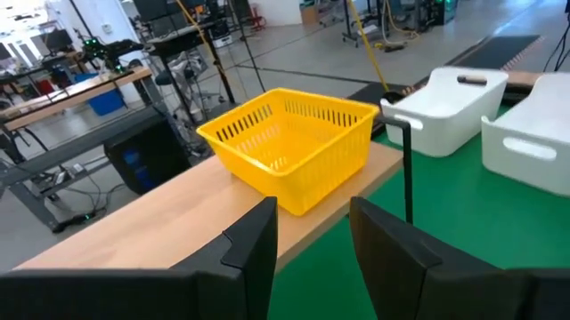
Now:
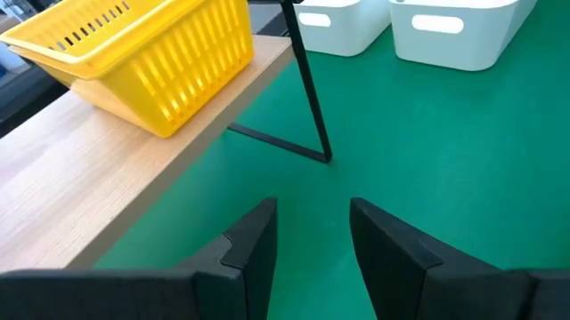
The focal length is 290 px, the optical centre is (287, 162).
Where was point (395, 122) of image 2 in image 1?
[477, 230]
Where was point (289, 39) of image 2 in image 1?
[401, 153]
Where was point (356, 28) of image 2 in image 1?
[446, 135]
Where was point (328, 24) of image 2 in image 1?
[420, 127]
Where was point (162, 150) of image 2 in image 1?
[295, 225]
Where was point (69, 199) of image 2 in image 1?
hidden
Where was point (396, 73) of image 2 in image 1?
[481, 182]
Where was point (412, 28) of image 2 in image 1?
[503, 147]
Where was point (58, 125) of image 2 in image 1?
[210, 182]
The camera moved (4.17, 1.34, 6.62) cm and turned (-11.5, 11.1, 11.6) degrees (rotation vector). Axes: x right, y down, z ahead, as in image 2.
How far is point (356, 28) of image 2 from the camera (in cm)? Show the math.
In image 1: (446, 135)
Lens distortion: small
Without the rotation = (446, 135) rotated by (11.5, -11.1, -11.6) degrees = (371, 54)
Shift in y = 54 - 28 = 26 px
Pixels from centre = 54 - 162 = -108 px
Depth = (focal length * move down - pixels from centre * move ahead) / shift = (290 * 1.34 - (-108) * 6.62) / 26 = (388.6 - (-714.96)) / 26 = 1103.56 / 26 = 42.4 cm
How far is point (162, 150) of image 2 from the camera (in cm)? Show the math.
In image 1: (295, 225)
Lens distortion: small
Without the rotation = (295, 225) rotated by (11.5, -11.1, -11.6) degrees = (246, 169)
Shift in x = 246 - 162 = 84 px
Pixels from centre = 246 - 287 = -41 px
Depth = (focal length * move right - pixels from centre * move ahead) / shift = (290 * 4.17 - (-41) * 6.62) / 84 = (1209.3 - (-271.42)) / 84 = 1480.72 / 84 = 17.6 cm
